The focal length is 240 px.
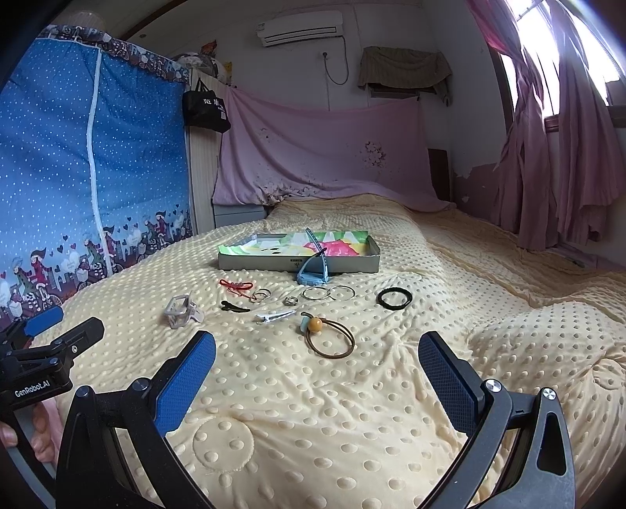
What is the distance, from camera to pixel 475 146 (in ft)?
4.050

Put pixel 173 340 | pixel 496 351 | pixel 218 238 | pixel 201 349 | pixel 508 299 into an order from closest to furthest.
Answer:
pixel 201 349, pixel 496 351, pixel 173 340, pixel 508 299, pixel 218 238

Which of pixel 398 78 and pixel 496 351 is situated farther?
pixel 398 78

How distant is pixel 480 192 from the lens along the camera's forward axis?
4.185 ft

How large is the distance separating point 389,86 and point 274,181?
1257mm

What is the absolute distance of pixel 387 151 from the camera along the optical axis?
1.746 m

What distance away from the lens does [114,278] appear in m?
0.420

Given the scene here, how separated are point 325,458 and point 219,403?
10.3 centimetres

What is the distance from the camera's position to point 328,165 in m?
1.788

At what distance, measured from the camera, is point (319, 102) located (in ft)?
5.753

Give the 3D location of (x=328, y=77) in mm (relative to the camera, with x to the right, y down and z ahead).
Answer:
(126, -1650, 1657)

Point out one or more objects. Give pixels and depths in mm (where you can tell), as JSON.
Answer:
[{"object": "blue headband", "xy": [313, 270], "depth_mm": 476}, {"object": "black hair tie", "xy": [394, 298]}, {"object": "bead", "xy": [329, 333], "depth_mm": 290}, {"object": "silver clip", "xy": [274, 315], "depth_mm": 330}]

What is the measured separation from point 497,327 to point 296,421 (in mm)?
297

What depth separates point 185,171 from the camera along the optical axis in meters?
1.279

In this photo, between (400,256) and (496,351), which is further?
(400,256)

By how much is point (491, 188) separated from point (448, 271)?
979 millimetres

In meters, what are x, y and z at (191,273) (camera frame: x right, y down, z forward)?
(-0.269, 0.020, 0.479)

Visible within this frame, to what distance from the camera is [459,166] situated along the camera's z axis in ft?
5.124
